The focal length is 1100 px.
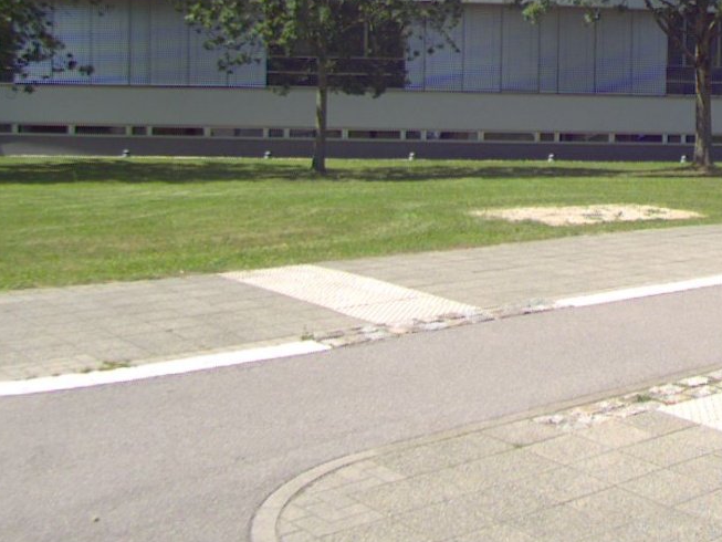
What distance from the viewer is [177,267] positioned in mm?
9754

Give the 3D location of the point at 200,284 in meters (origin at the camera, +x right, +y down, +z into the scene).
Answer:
(-1.20, 0.09, 8.98)

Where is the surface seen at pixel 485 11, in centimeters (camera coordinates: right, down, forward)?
(386, -773, 3344)

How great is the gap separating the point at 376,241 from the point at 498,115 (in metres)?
23.4

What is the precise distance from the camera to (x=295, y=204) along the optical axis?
1447 cm

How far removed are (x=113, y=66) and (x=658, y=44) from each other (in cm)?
1690

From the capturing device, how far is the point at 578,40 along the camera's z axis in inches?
1319

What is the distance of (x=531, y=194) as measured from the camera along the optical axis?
16236 millimetres

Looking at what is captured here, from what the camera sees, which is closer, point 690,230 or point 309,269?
point 309,269

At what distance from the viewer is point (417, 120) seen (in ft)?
111

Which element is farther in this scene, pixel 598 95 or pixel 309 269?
pixel 598 95

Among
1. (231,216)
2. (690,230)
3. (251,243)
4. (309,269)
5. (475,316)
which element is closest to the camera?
(475,316)

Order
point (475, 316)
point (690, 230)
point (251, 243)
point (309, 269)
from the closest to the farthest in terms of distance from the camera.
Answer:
point (475, 316)
point (309, 269)
point (251, 243)
point (690, 230)

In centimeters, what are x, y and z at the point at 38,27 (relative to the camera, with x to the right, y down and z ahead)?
(-830, -619, 3021)

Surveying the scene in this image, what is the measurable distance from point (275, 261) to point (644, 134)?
25.9 metres

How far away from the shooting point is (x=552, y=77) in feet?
110

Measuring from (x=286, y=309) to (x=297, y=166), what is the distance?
20.3 metres

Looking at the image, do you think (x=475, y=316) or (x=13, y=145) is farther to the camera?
(x=13, y=145)

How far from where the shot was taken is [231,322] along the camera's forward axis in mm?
7544

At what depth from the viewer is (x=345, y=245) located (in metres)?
10.9

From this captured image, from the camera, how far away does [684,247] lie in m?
10.9

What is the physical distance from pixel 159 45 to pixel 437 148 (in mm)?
8973

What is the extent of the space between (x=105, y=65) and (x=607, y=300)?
29.2 metres
